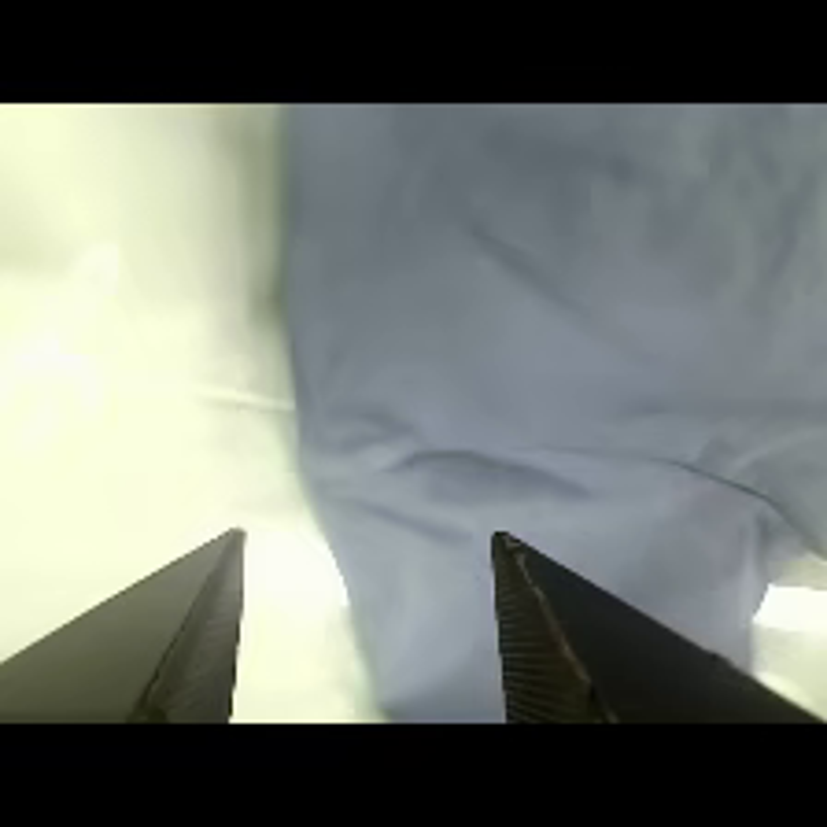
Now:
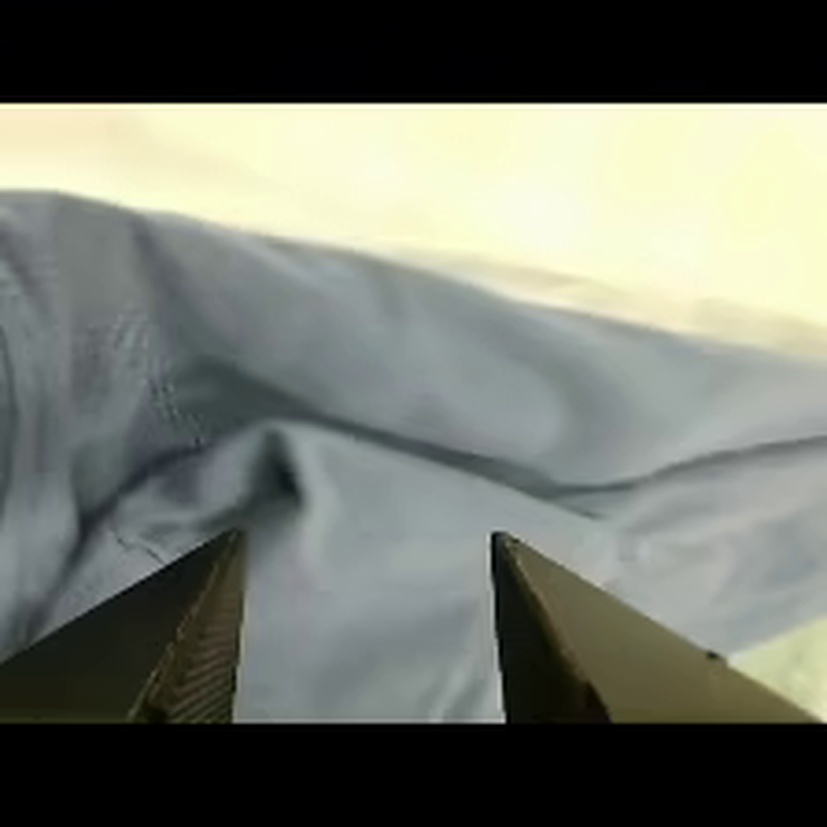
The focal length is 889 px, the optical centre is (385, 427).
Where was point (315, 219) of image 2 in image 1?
out of view
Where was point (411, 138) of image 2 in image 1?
out of view
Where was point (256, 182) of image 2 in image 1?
out of view
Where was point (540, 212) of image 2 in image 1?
out of view
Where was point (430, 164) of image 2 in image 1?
out of view
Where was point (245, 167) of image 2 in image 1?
out of view
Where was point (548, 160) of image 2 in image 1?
out of view
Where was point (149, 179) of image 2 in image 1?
out of view
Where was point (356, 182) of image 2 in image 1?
out of view
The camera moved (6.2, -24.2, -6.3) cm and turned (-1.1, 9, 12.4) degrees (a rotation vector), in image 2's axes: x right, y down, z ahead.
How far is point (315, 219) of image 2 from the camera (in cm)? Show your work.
Same point in image 1: out of view, so can't triangulate
Depth ~ 21.6 cm
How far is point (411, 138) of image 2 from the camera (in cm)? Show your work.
Same point in image 1: out of view, so can't triangulate
Depth ~ 22.6 cm
